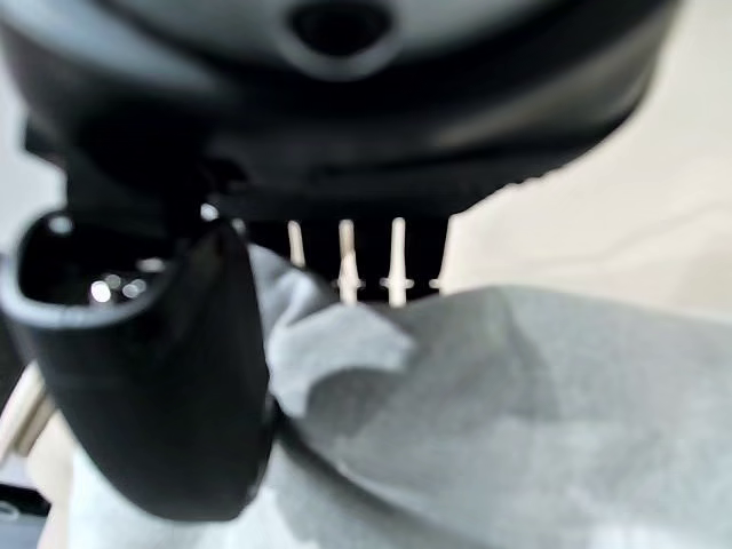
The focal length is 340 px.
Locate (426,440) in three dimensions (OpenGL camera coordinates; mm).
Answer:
(19, -49, -108)

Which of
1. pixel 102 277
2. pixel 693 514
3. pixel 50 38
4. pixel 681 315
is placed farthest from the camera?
pixel 681 315

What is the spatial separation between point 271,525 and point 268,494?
1.1 cm

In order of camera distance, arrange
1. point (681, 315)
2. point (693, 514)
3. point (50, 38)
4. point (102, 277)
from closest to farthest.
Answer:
point (50, 38), point (102, 277), point (693, 514), point (681, 315)

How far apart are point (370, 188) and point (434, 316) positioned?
73 mm

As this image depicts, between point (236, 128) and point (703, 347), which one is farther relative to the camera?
point (703, 347)

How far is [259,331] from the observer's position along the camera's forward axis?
0.082 meters

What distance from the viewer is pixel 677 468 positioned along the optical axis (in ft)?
0.340

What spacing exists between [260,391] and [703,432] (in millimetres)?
135

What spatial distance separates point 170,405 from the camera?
61 millimetres

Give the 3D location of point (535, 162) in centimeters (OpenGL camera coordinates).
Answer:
(3.0, 2.2, -6.0)

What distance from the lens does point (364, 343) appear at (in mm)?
121

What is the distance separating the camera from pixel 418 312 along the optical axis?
12.7 cm

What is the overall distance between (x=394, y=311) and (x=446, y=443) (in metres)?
0.047

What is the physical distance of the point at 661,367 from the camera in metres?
0.117

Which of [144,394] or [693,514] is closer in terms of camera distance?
[144,394]

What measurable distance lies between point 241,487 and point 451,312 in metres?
0.084

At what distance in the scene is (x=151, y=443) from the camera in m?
0.063

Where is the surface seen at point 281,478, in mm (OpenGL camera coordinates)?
(-27, -63, -113)

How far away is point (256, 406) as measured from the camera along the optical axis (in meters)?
0.081

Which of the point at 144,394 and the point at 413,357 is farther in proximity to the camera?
the point at 413,357

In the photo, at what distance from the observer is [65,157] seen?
52 millimetres

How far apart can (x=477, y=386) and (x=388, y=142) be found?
0.300 feet
